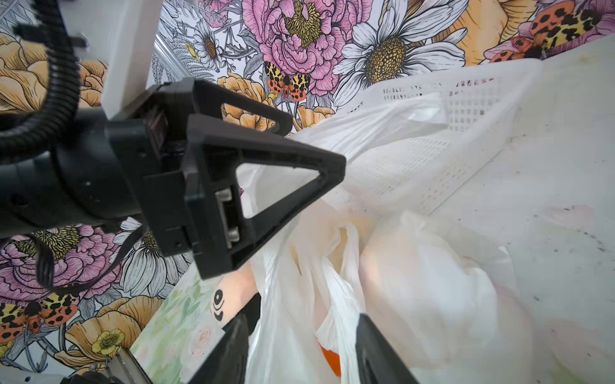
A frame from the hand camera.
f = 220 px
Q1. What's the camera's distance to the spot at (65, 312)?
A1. Approx. 53.0 cm.

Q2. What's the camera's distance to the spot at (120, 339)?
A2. Approx. 59.7 cm.

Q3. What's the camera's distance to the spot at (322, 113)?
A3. Approx. 70.2 cm.

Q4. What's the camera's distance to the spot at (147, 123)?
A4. Approx. 8.7 cm.

